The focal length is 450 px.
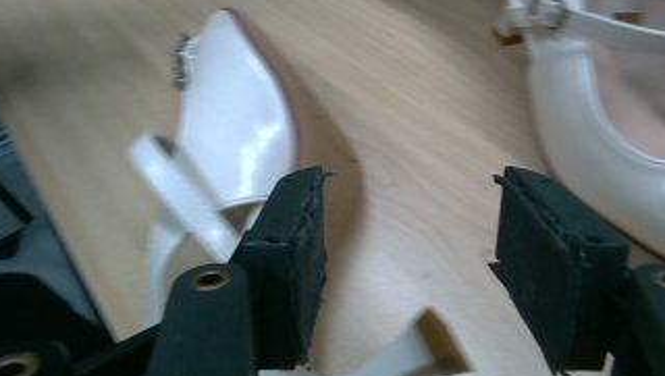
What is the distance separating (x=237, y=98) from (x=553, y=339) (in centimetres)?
14.1

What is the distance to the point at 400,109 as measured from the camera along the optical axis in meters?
0.24

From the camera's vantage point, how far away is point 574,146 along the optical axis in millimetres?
177

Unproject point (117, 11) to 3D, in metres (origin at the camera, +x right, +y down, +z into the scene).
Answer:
(-0.158, -0.131, 0.344)

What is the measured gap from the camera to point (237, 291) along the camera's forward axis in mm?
66

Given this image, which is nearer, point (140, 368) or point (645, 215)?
point (140, 368)

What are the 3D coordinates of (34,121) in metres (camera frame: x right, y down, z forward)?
(-0.173, -0.039, 0.278)

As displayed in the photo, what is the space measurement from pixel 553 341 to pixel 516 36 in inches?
9.23

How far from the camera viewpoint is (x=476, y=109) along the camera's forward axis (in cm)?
23.7

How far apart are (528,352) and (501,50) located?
0.18 metres

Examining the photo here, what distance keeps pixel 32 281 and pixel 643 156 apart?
12.68 inches

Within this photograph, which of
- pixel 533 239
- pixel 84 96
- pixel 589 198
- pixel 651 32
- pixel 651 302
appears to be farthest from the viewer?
pixel 84 96

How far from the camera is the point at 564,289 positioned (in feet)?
0.23

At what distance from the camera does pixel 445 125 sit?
0.23 m

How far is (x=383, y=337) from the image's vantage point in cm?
17.3

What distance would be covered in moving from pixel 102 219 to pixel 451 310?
16.7 cm

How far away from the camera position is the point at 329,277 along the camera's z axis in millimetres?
192

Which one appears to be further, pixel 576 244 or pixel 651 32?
pixel 651 32

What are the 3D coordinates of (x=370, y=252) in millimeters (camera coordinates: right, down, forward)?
(17, 28, 196)

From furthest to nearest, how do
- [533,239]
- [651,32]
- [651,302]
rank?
[651,32] → [533,239] → [651,302]

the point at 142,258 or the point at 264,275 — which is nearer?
the point at 264,275

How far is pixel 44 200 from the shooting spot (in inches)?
9.40

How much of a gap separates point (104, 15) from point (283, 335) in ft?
1.13
